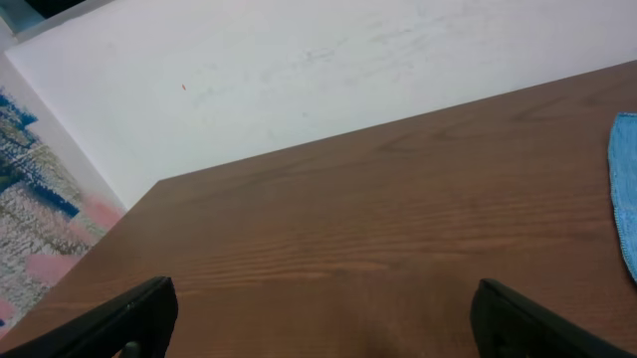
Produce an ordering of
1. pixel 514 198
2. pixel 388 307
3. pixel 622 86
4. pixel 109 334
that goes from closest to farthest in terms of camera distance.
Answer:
pixel 109 334, pixel 388 307, pixel 514 198, pixel 622 86

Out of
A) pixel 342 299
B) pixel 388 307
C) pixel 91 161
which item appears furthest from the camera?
pixel 91 161

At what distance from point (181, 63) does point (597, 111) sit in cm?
66.2

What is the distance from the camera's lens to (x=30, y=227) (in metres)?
0.64

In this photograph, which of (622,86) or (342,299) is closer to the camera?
(342,299)

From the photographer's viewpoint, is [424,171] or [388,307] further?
[424,171]

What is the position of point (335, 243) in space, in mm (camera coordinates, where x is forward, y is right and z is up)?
(365, 17, -71)

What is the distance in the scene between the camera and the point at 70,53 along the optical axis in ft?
2.04

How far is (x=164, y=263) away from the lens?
1.443 ft

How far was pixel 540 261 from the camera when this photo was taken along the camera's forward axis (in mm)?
265

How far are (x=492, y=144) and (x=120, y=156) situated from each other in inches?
29.36

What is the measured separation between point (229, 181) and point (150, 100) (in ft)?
0.80

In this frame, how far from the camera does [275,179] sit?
550 mm

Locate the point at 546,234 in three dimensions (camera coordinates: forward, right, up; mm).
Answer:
(285, 201, -49)

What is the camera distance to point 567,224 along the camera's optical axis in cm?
28.6

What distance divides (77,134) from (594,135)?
0.93m

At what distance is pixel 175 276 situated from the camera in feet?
1.33

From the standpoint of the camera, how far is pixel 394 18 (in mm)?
520

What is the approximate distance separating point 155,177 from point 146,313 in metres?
0.75

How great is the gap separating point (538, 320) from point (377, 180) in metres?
0.38

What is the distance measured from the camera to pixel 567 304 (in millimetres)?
230

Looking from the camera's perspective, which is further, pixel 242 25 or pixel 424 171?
pixel 242 25

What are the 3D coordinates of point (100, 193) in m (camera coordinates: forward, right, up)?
(0.767, -0.528, -0.033)
